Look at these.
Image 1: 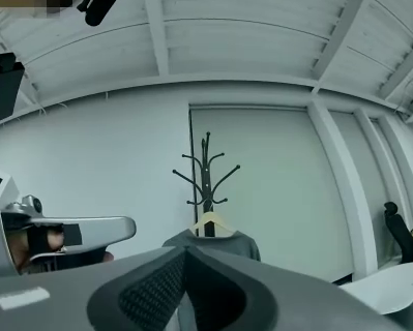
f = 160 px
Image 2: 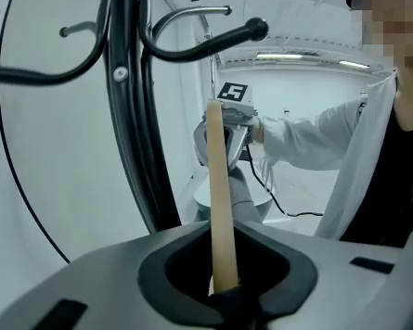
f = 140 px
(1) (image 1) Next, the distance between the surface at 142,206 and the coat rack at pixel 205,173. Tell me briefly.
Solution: It's about 2.0 feet.
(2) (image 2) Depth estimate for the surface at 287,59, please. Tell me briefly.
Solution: It's 10.7 feet away.
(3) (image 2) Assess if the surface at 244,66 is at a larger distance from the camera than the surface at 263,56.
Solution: Yes.
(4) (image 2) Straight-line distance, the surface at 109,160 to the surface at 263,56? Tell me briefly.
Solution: Around 13.3 feet, point to point.
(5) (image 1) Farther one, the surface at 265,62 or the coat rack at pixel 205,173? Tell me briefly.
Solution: That's the surface at 265,62.
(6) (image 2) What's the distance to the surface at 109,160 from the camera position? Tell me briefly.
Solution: The depth is 2.1 feet.
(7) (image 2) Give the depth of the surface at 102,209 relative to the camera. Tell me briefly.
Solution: Roughly 2.0 feet.
